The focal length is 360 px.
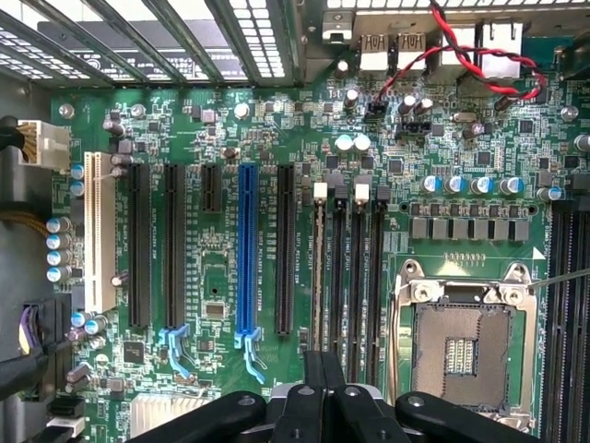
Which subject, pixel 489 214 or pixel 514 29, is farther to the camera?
pixel 489 214

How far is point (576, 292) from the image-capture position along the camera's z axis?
0.622 ft

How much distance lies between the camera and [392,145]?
19.6 cm

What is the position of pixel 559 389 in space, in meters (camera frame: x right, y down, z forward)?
(0.142, 0.088, 0.193)

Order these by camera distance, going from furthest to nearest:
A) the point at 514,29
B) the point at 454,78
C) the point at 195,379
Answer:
1. the point at 195,379
2. the point at 454,78
3. the point at 514,29

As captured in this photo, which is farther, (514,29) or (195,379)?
(195,379)

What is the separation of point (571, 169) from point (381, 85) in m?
0.110

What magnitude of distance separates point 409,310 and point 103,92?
21.0 cm

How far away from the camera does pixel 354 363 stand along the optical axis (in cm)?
20.0

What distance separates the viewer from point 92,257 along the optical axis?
7.62 inches

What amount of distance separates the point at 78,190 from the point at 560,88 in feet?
0.872

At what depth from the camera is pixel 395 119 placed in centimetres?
19.5

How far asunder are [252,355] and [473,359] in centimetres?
12.0

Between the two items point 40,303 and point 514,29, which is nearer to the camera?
point 514,29

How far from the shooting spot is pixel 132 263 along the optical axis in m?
0.199

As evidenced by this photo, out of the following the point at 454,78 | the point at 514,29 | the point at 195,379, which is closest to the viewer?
the point at 514,29

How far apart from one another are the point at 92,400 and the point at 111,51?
0.629 ft

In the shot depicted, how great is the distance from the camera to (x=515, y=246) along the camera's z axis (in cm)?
19.3

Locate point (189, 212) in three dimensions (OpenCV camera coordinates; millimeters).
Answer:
(-59, -7, 204)

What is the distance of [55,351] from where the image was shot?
0.198 metres

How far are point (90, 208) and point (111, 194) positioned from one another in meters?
0.013

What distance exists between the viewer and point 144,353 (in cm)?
20.9

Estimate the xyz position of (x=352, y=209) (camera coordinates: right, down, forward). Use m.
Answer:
(0.031, -0.009, 0.196)
